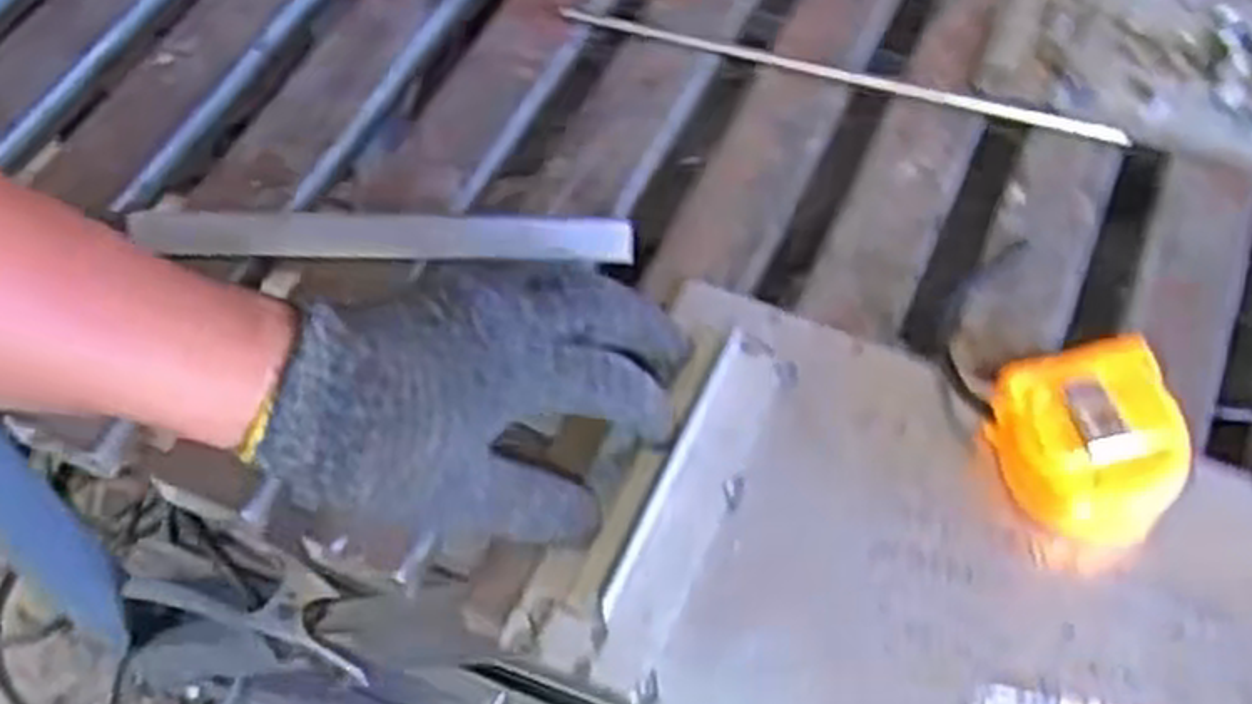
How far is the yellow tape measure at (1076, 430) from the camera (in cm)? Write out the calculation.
Edge pixels: (1100, 339), (1098, 553)
Physical size ≈ 9.4 cm
Apparent size = √((1100 − 1098)² + (553 − 339)²) = 214 px
Focal length ≈ 1280 px
Distance from the camera = focal length × physical size ÷ apparent size = 1280 × 9.4 ÷ 214 = 56.2 cm
